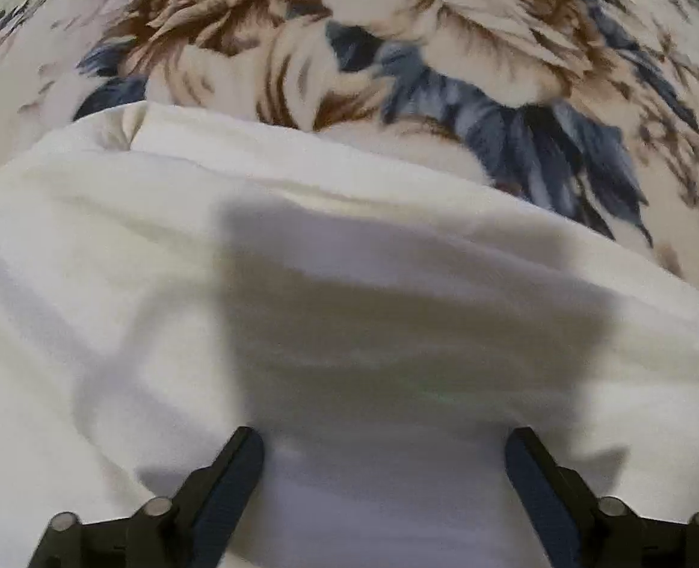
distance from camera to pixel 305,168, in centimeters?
Roughly 12.5 centimeters from the viewpoint.
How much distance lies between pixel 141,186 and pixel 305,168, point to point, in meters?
It comes to 0.067 meters.
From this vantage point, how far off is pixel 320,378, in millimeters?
That's 103 millimeters.
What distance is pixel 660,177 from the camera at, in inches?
4.8 inches from the camera.
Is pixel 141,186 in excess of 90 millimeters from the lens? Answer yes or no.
Yes.
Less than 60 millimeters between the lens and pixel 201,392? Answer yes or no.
No.
